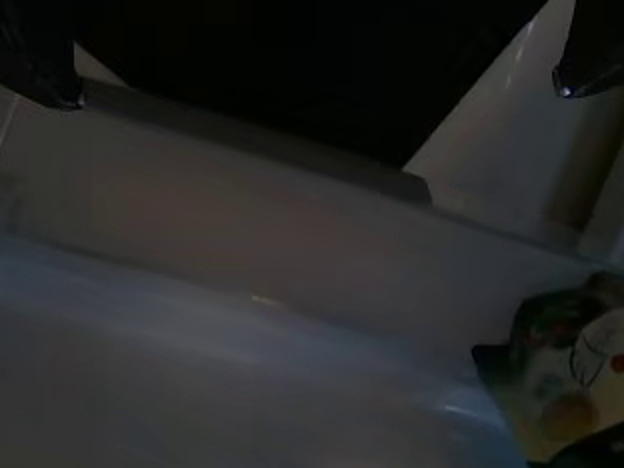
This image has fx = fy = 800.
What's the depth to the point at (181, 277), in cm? 39
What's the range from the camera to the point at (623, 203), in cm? 76
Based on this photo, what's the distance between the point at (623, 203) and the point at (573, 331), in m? 0.39
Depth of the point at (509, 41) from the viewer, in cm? 74
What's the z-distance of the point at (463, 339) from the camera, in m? 0.44
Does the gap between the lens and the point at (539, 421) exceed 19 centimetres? Yep.
